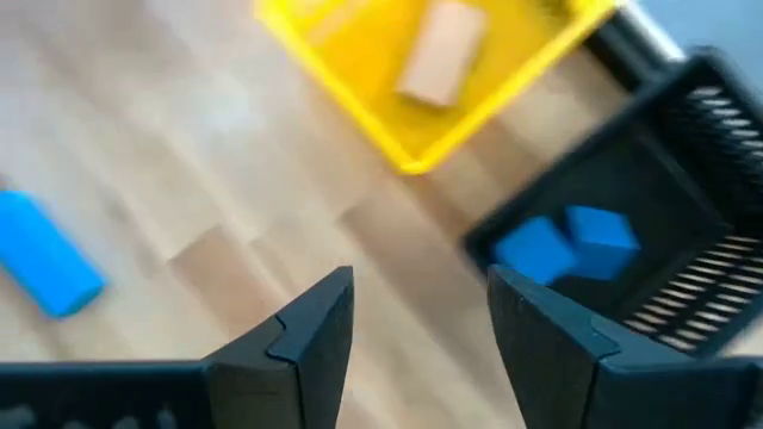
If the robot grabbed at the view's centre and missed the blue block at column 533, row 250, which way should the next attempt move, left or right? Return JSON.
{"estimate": "right"}
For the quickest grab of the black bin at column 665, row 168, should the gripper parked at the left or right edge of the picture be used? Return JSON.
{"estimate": "right"}
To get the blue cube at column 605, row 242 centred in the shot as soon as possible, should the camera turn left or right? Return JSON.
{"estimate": "right"}
